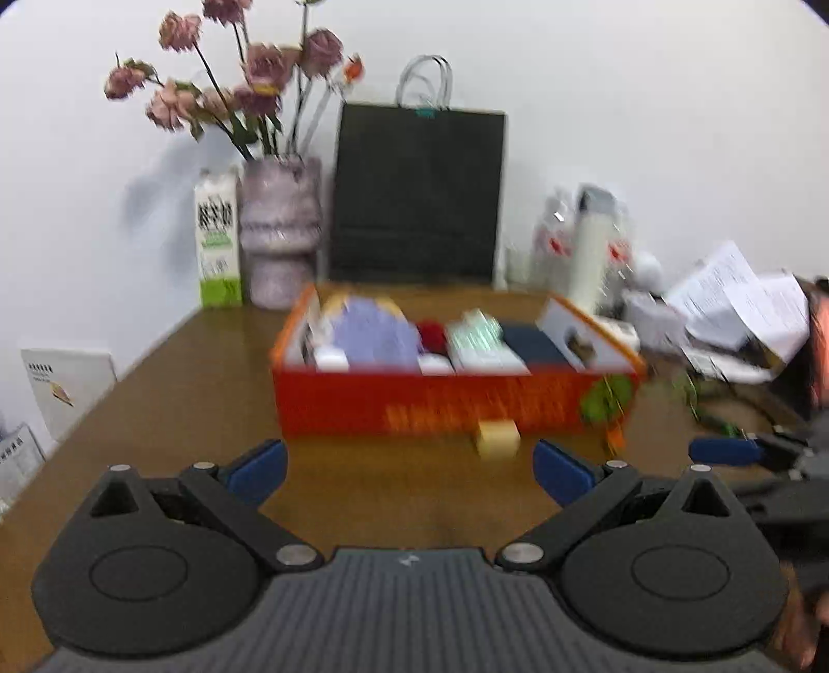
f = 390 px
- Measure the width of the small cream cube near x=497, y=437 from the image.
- Something like 3.7cm.
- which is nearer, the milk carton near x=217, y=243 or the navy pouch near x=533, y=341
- I'd say the navy pouch.
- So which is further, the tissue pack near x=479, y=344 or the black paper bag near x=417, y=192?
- That's the black paper bag.
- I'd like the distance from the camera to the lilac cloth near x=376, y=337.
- 38.2cm, roughly.
